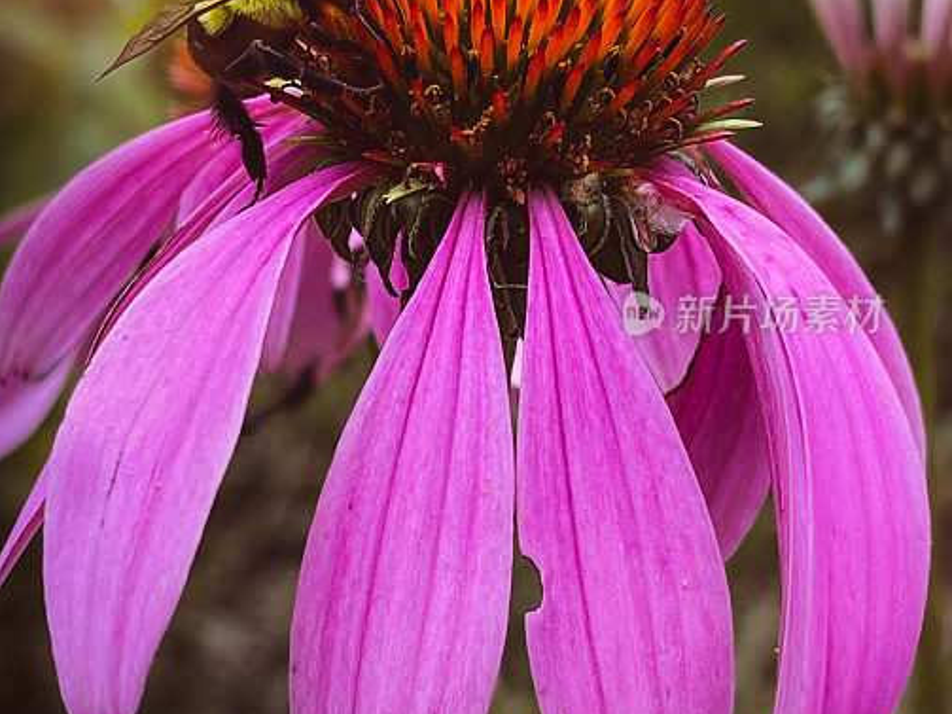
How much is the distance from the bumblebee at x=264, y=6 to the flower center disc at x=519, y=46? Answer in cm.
1.9
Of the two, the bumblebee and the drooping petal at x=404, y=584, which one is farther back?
bumblebee
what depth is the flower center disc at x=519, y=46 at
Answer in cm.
15.7
